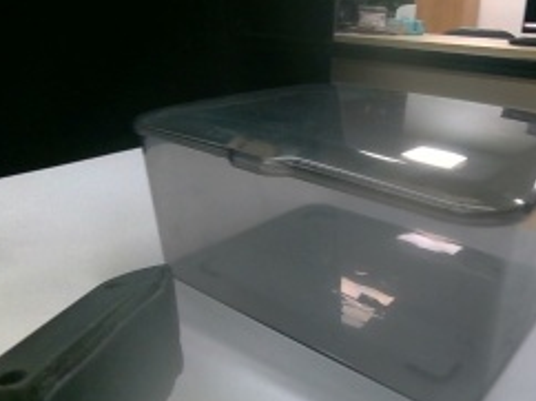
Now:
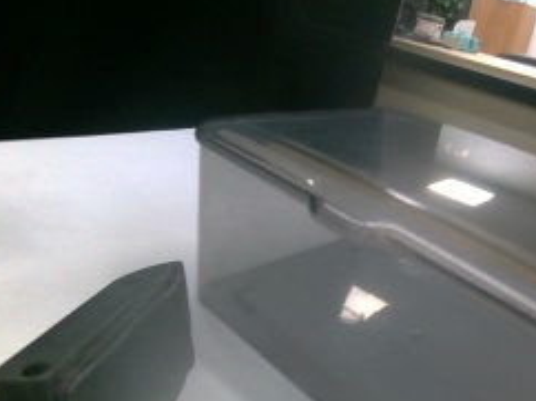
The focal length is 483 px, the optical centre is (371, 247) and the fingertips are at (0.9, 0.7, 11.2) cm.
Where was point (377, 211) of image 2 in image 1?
[287, 150]
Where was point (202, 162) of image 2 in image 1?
[145, 152]
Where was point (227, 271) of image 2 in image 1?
[192, 246]
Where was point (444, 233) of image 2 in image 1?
[344, 158]
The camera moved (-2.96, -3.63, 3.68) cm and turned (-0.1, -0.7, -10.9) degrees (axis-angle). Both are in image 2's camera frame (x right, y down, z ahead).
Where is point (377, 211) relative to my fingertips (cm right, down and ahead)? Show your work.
Match in image 1: (287, 150)
Lens distortion: small
With the camera's turn undone = (287, 150) rotated by (0.1, 0.7, 10.9) degrees = (313, 136)
Disparity in y = 136 − 211 = -75 px
Pixels from centre = 136 − 247 = -111 px
Depth = (focal length × move down − pixels from centre × move ahead) / disparity = (483 × (-3.63) − (-111) × 3.68) / (-75) = (-1753.29 − (-408.48)) / (-75) = -1344.81 / (-75) = 17.9 cm
Right of the camera = (x − centre x) × depth / focal length = (377 − 371) × 17.9 / 483 = 0.2 cm
Down from the camera = (y − centre y) × depth / focal length = (211 − 247) × 17.9 / 483 = -1.3 cm
From the fingertips = (right, down, depth) − fingertips = (0.2, -1.3, 17.9) − (0.9, 0.7, 11.2) = (-0.7, -2.0, 6.7) cm
Between the fingers? no
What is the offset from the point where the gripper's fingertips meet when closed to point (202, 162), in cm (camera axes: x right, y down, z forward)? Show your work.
Match in image 1: (145, 152)
Lens distortion: small
With the camera's turn undone = (145, 152) rotated by (0.1, 0.7, 10.9) degrees = (174, 111)
Disparity in y = 111 − 162 = -51 px
Pixels from centre = 111 − 247 = -136 px
Depth = (focal length × move down − pixels from centre × move ahead) / disparity = (483 × (-3.63) − (-136) × 3.68) / (-51) = (-1753.29 − (-500.48)) / (-51) = -1252.81 / (-51) = 24.6 cm
Right of the camera = (x − centre x) × depth / focal length = (202 − 371) × 24.6 / 483 = -8.6 cm
Down from the camera = (y − centre y) × depth / focal length = (162 − 247) × 24.6 / 483 = -4.3 cm
From the fingertips = (right, down, depth) − fingertips = (-8.6, -4.3, 24.6) − (0.9, 0.7, 11.2) = (-9.5, -5.0, 13.4) cm
Between the fingers? no
